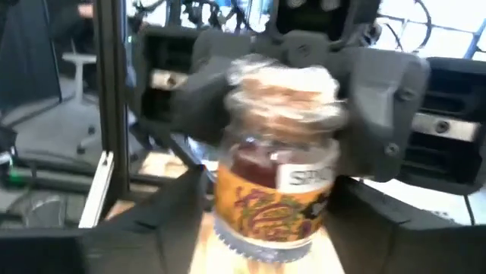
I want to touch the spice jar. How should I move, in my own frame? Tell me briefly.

About 0.1 centimetres right, 2.3 centimetres up and 2.6 centimetres back.

